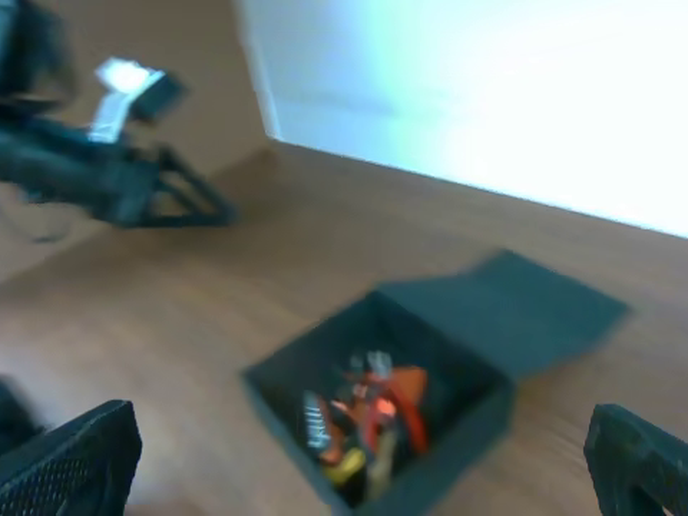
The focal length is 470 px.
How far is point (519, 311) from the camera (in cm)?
56.1
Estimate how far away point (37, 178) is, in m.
0.329
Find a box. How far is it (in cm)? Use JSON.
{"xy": [485, 324], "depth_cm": 49.5}
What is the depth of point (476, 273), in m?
0.667
